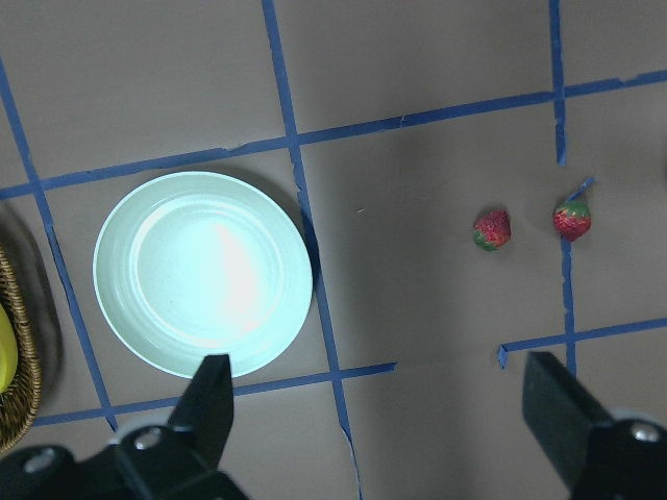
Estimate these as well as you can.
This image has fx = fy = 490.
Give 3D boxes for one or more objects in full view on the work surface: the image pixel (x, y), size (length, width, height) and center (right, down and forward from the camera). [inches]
1. red strawberry: [492, 230]; [1.3, 1.2, 1.2]; [5.6, -0.7, 17.3] in
2. red strawberry: [572, 220]; [1.3, 1.1, 1.1]; [8.4, -1.2, 17.3] in

